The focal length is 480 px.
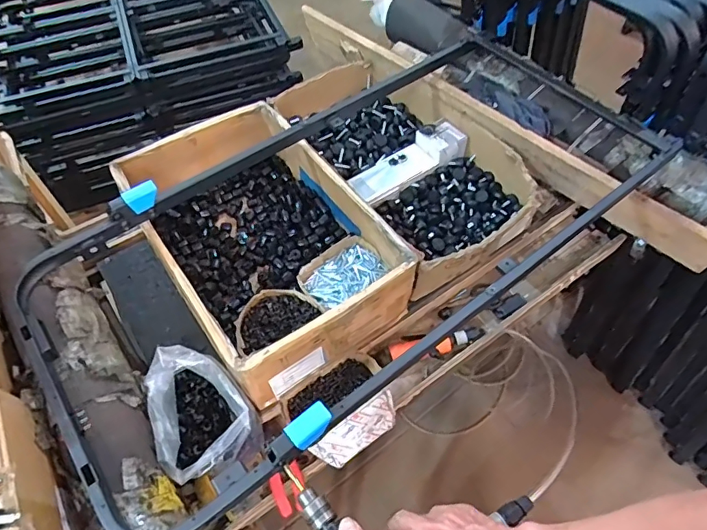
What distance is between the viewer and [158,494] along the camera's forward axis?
1.988 ft

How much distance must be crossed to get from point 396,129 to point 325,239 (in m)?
0.364

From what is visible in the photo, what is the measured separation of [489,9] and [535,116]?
16.84 inches

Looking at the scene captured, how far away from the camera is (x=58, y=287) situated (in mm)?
752

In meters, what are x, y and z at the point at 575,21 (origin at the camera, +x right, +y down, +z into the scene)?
(0.719, -0.791, 1.549)

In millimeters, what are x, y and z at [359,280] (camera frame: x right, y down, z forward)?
(12, 28, 894)

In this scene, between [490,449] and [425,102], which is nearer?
[425,102]

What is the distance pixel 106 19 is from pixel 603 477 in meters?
2.349

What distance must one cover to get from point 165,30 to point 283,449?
206.0cm

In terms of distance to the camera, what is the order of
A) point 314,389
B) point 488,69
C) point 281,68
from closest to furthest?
point 314,389, point 488,69, point 281,68

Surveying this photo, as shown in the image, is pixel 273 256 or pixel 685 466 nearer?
pixel 273 256

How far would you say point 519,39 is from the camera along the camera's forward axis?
1380 millimetres

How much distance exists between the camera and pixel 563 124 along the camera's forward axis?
1016mm

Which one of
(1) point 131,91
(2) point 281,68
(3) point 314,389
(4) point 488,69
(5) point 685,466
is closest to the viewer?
(3) point 314,389

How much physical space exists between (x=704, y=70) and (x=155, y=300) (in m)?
1.166

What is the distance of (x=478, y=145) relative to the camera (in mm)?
1069

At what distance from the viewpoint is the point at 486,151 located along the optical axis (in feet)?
3.461

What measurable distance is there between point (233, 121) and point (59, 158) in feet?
3.479

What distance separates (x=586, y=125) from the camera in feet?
3.234

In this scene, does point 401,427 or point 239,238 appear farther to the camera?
point 401,427

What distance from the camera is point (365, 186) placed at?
1.033m

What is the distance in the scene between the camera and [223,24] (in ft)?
6.986

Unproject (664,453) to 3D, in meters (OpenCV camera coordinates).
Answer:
(0.918, 0.558, 1.412)
